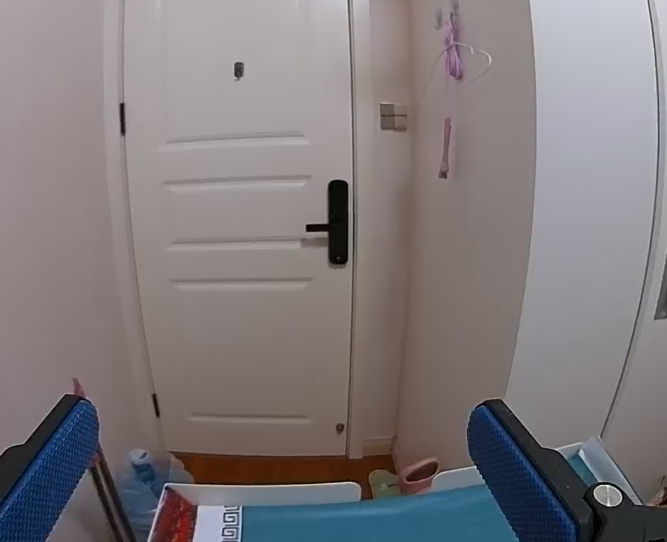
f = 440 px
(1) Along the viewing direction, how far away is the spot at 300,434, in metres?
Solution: 1.603 metres
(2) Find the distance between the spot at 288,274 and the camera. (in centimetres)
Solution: 140.0 centimetres
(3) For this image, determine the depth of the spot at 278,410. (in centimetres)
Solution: 155.9 centimetres
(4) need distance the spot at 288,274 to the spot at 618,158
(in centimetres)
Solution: 103.6 centimetres
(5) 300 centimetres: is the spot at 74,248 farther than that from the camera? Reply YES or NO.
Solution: NO
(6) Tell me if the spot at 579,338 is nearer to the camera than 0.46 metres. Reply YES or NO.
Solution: NO
